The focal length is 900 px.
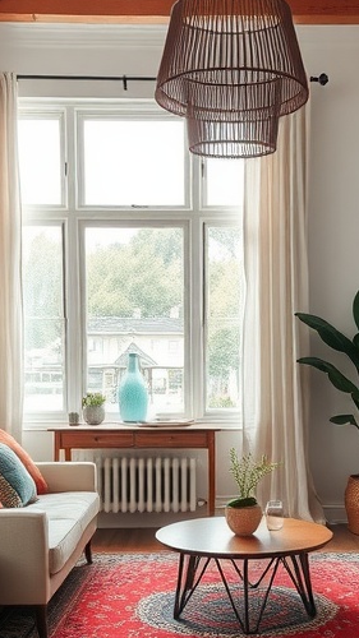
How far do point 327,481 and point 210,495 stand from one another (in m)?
1.02

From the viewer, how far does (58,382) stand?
6.43m

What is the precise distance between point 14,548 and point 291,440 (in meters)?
2.91

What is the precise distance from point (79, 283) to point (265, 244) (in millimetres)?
1324

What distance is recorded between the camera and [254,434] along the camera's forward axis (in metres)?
6.15

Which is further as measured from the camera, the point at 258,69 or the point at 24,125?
the point at 24,125

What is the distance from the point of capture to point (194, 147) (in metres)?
4.26

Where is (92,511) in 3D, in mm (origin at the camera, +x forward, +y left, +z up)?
(4830, 471, -1039)

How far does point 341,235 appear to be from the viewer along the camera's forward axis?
6.37 metres

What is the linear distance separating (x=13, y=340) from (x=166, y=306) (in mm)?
1079

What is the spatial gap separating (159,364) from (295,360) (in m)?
0.98

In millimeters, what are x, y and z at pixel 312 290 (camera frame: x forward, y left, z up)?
(6364, -936, 198)

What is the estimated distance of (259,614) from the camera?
3.79 m

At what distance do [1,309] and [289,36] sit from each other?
3.29 meters

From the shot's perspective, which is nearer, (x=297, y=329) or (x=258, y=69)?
(x=258, y=69)

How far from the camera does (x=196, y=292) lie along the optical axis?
6.42 meters

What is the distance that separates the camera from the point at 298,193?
6239mm

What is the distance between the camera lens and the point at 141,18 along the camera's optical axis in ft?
19.7

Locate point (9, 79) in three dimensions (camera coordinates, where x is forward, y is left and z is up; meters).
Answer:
(6.39, 1.13, 1.59)

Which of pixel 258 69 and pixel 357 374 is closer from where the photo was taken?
pixel 258 69

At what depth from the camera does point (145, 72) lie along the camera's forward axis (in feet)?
21.2
